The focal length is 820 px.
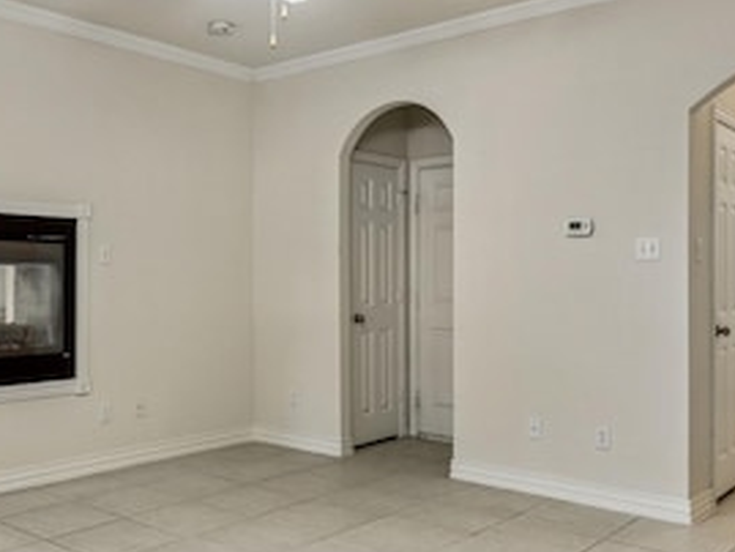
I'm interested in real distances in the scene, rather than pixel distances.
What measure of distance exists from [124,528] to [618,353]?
8.87 ft

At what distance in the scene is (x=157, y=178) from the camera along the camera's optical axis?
5329 mm

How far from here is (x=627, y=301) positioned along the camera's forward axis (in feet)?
15.1

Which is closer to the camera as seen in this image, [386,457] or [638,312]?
[638,312]

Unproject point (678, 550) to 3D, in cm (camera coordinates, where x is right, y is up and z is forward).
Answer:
(135, -123, 399)

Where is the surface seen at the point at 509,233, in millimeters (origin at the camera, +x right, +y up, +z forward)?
(779, 244, 4966)

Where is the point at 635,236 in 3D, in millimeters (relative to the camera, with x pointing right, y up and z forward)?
(1339, 205, 4571)

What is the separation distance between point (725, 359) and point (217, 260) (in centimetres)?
317

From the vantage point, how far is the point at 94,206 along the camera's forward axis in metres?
4.91

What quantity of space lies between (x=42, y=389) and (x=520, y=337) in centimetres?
278

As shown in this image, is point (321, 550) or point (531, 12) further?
point (531, 12)

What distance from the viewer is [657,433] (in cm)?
450

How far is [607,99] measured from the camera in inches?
183

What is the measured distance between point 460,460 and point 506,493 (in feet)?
1.26

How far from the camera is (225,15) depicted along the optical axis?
15.5ft

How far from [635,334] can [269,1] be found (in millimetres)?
2642

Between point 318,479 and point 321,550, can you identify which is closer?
point 321,550

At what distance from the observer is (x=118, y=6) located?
4.50 metres

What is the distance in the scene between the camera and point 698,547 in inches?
159

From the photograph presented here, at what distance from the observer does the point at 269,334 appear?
597cm

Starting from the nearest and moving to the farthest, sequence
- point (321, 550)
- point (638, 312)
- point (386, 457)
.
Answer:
point (321, 550), point (638, 312), point (386, 457)

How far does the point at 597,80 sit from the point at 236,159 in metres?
2.51

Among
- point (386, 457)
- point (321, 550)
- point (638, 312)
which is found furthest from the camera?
point (386, 457)
